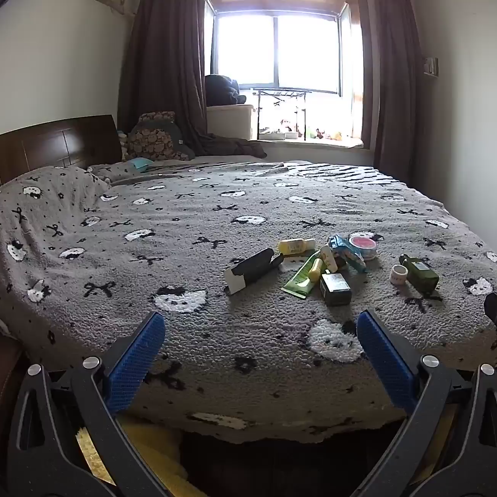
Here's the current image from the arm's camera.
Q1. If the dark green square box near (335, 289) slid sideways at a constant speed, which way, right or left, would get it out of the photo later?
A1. left

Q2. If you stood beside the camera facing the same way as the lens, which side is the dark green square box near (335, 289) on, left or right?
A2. right

